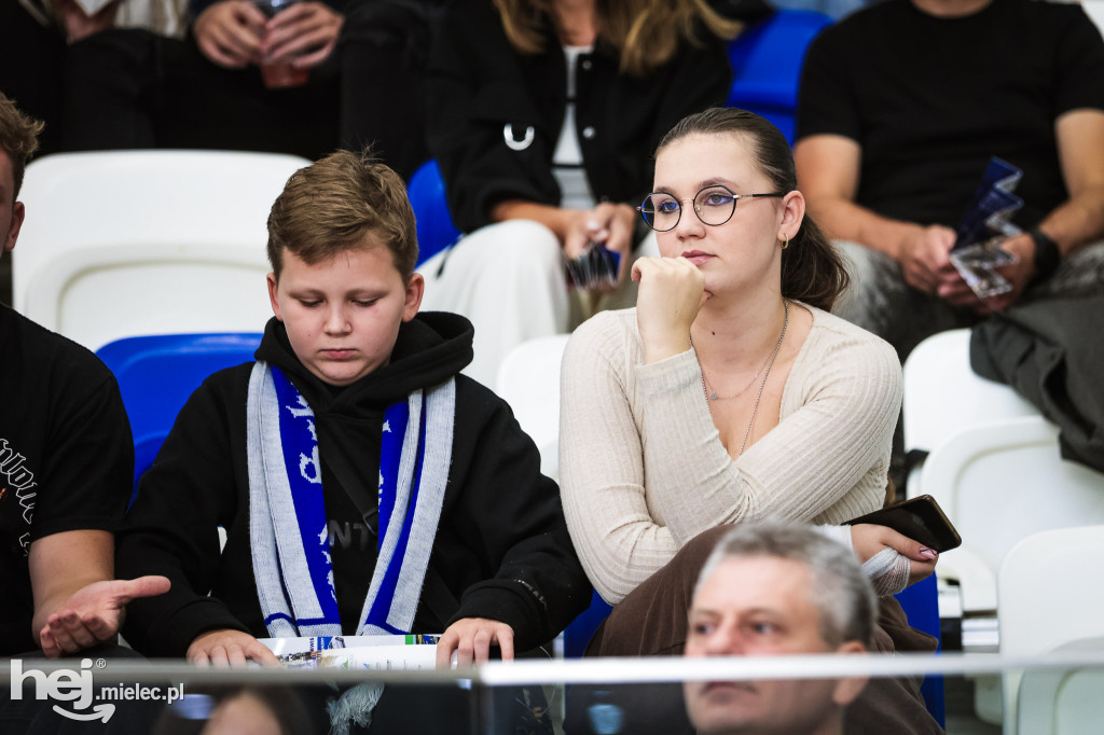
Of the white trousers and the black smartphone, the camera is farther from the white trousers.
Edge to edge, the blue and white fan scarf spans 0.20 meters.
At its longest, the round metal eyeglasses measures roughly 0.16 meters.
